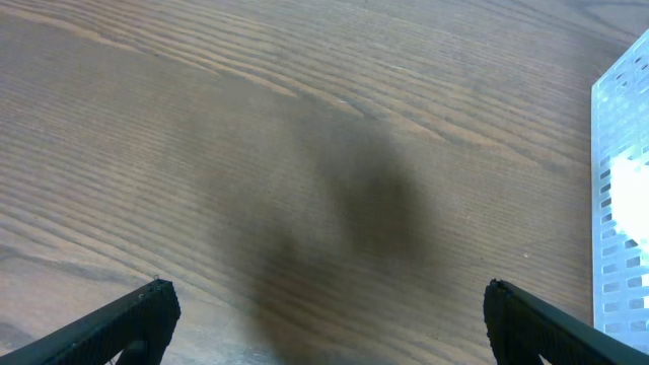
Query: How far in front of the tool tip does the white perforated container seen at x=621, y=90 sit along the tool axis, ignoring sideways offset? No need to be exact.
Result: about 0.21 m
Query: You're looking through the wrist camera. How would you move to aim straight at the white perforated container? No need to be exact.
Result: right 0.25 m, up 0.02 m
